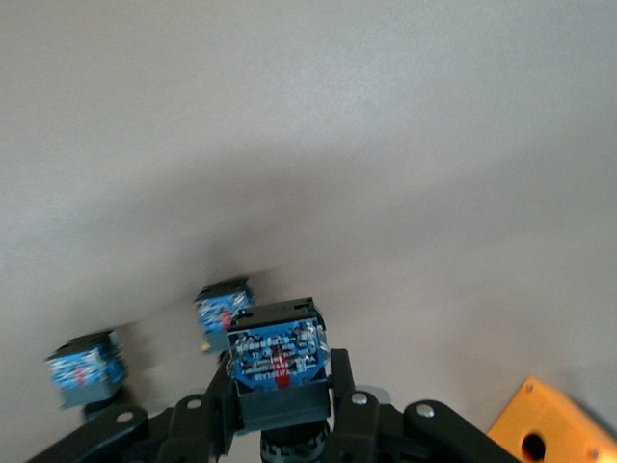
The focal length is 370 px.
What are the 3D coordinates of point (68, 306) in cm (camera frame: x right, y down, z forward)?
(-17.7, 5.4, 27.0)

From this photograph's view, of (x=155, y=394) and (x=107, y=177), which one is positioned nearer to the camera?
(x=107, y=177)

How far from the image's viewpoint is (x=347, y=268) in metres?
0.27

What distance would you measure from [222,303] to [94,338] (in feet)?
0.34

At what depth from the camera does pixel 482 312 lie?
284mm

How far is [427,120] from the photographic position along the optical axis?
249 mm

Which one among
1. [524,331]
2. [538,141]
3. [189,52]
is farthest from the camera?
[524,331]

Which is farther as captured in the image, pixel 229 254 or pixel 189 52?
pixel 229 254

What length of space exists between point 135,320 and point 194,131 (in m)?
0.14

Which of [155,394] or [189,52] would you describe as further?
[155,394]

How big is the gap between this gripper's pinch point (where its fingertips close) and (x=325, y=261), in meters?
0.12

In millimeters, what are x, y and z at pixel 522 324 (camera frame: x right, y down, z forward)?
(165, 71, 288)

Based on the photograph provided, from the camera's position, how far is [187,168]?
25.1 centimetres

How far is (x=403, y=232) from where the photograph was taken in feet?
0.88

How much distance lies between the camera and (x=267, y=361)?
137mm

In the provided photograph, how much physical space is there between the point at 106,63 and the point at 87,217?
0.335ft

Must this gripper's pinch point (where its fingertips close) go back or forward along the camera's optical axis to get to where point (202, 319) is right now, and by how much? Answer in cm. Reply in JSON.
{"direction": "forward", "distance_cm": 8.6}

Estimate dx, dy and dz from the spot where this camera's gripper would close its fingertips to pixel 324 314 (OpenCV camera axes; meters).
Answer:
(0.021, 0.002, 0.116)

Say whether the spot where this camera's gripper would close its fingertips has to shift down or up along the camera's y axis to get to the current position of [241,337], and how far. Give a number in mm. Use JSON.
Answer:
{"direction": "up", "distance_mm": 21}

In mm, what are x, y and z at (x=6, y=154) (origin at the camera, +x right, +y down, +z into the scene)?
(-200, -51, 242)

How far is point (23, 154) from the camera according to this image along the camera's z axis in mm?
243

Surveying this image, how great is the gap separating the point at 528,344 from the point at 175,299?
0.902 feet

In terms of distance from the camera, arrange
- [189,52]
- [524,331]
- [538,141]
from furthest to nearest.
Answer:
1. [524,331]
2. [538,141]
3. [189,52]

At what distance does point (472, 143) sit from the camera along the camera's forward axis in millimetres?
254

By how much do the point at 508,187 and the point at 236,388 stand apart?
0.746 ft

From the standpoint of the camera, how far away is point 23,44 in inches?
8.94

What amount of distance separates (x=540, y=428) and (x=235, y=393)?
24.6 centimetres
